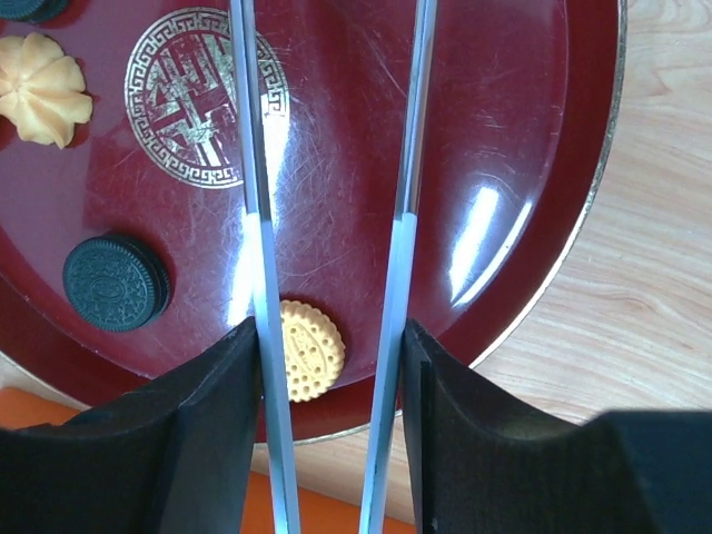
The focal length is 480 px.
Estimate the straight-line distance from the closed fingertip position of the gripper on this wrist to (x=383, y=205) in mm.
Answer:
67

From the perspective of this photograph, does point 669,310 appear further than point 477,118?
Yes

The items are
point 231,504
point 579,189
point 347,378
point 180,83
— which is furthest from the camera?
point 347,378

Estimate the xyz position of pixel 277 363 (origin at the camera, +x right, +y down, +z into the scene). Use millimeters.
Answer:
(-21, 26, 128)

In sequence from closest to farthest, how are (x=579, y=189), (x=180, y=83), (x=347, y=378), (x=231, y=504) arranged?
(x=231, y=504) → (x=579, y=189) → (x=180, y=83) → (x=347, y=378)

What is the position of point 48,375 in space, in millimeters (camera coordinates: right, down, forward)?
(-144, 51, 221)

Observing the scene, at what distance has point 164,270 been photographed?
0.708ft

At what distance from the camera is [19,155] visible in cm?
21.0

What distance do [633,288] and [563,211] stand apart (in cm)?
5.8

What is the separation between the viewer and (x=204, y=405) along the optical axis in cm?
8.4

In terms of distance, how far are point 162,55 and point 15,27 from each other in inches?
2.46

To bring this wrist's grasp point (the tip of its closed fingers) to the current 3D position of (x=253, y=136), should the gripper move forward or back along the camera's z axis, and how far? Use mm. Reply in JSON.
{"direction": "back", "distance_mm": 21}

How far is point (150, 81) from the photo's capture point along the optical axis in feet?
0.629

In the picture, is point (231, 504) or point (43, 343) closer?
point (231, 504)

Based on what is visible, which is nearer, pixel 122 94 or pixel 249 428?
pixel 249 428

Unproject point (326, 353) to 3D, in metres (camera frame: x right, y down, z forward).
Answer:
(-0.013, 0.037, 0.209)

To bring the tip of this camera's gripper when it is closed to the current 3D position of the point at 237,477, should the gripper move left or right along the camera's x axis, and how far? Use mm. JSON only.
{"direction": "left", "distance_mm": 20}

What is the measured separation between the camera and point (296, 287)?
214 millimetres

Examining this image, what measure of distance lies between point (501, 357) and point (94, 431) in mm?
185

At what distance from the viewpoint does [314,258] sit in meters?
0.209

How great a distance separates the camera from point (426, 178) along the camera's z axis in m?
0.190

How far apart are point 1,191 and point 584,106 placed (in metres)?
0.249

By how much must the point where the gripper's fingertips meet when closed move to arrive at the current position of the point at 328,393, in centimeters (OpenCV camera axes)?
(-0.6, 4.0, 7.6)

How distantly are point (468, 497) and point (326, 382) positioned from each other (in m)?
0.155

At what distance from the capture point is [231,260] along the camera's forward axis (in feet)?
0.704

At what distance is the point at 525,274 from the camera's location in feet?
0.590

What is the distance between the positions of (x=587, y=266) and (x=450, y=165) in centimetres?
7.2
